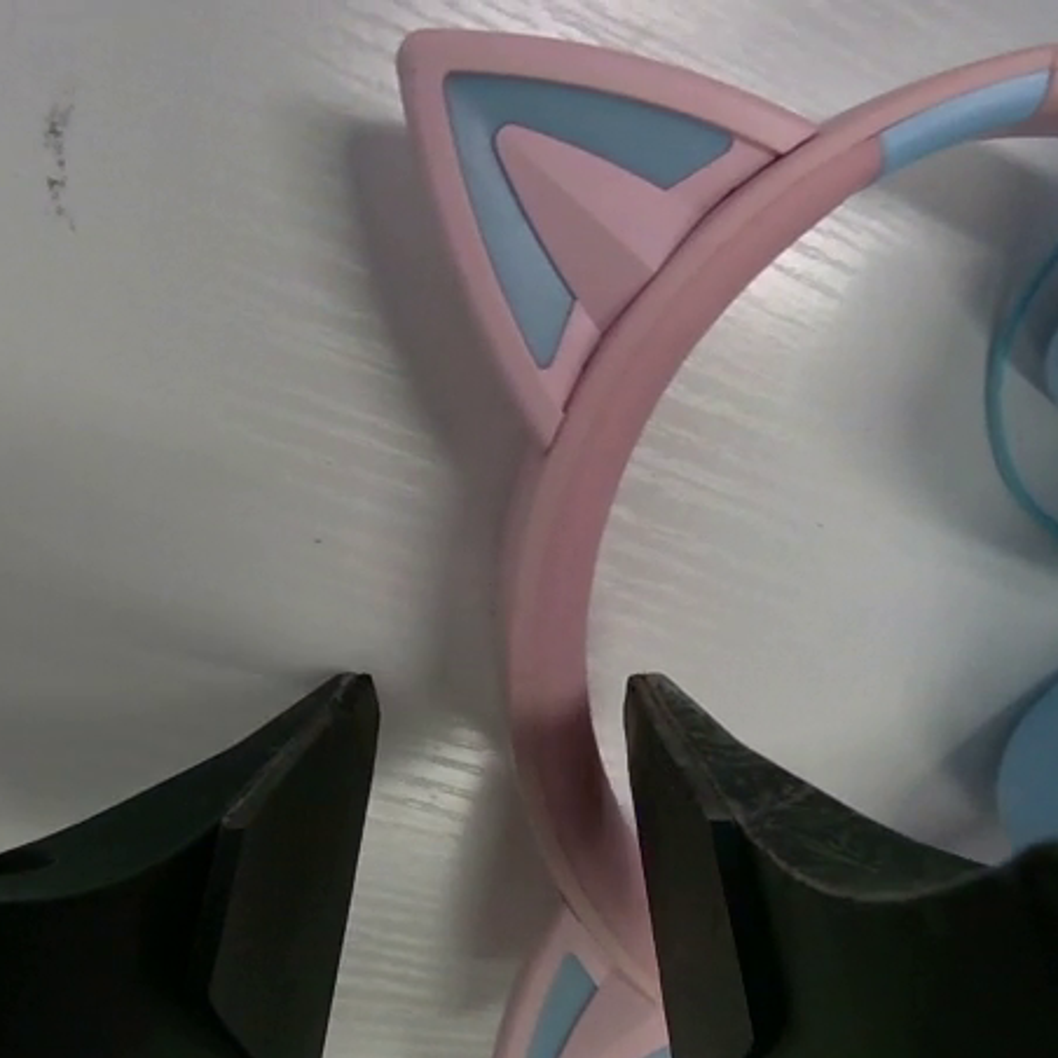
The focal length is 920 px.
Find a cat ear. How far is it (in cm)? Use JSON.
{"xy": [574, 157], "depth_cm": 11.0}
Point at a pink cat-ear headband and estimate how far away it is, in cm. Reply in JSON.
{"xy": [614, 193], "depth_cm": 11.2}
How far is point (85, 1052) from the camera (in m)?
0.060
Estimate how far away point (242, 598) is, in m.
0.142
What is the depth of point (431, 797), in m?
0.159
